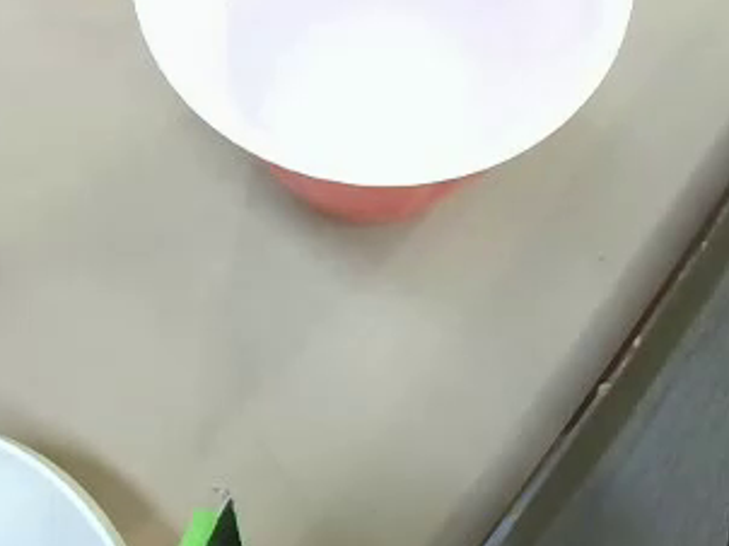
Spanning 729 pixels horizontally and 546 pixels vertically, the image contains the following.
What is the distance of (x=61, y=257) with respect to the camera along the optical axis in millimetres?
256

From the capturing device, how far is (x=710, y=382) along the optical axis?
24.8 centimetres

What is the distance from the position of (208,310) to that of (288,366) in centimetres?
2.8

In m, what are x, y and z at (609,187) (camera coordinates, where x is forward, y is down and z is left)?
(0.262, -0.027, -0.075)

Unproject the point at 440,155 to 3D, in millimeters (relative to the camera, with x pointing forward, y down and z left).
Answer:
(152, -20, -13)

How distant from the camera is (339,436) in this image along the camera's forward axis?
0.248m

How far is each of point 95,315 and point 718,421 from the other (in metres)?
0.189

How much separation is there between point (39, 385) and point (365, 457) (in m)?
0.099

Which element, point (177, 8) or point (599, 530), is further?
point (599, 530)

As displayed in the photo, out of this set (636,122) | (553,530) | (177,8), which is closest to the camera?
(177,8)

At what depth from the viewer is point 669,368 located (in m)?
0.248

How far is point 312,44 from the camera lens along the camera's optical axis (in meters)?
0.242

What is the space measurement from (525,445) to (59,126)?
0.566 ft

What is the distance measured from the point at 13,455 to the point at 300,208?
0.108 meters

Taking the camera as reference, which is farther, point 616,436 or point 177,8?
point 616,436

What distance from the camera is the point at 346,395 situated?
0.821 feet

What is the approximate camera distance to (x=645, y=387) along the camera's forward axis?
24.7 cm

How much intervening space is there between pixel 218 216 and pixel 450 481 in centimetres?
10.3

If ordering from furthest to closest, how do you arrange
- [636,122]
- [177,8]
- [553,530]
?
1. [636,122]
2. [553,530]
3. [177,8]

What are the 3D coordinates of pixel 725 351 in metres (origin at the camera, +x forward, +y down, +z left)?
(0.249, 0.024, -0.109)

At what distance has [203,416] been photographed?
249 millimetres

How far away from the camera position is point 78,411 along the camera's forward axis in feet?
0.815
